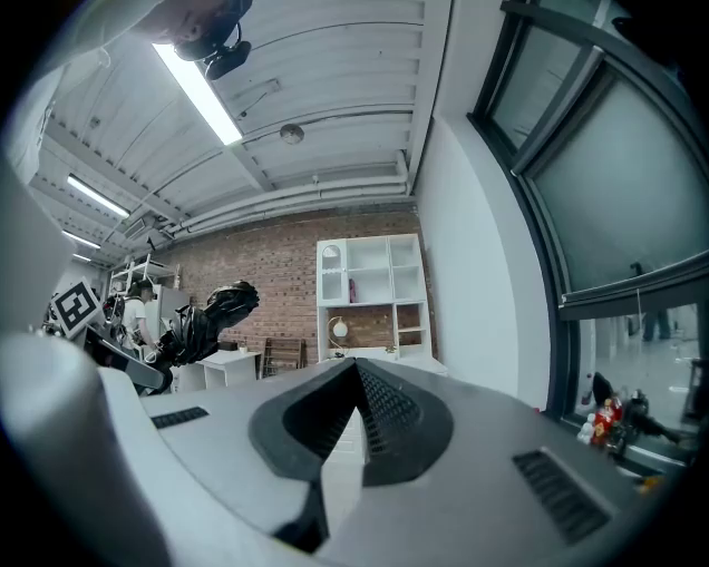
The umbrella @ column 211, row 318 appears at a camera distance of 0.24m.
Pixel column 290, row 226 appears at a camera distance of 2.13m.
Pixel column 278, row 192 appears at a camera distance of 1.73m.
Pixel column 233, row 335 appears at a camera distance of 1.92m.
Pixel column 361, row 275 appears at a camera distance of 1.77m.
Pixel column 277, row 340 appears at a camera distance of 1.83m.
